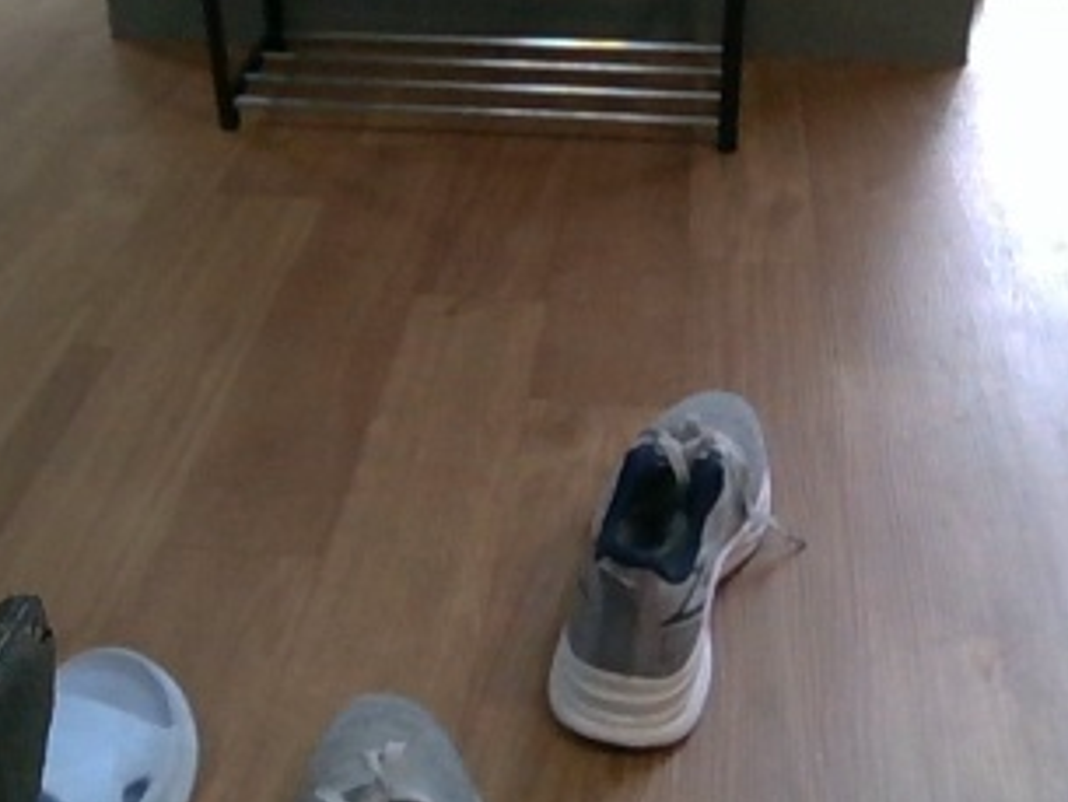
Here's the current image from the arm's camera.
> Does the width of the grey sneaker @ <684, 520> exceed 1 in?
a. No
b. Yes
b
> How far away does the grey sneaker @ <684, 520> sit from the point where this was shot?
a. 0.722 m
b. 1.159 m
a
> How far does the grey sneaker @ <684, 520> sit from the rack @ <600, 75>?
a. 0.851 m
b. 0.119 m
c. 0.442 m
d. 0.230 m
a
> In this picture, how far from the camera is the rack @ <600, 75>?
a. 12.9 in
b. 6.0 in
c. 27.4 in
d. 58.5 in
d
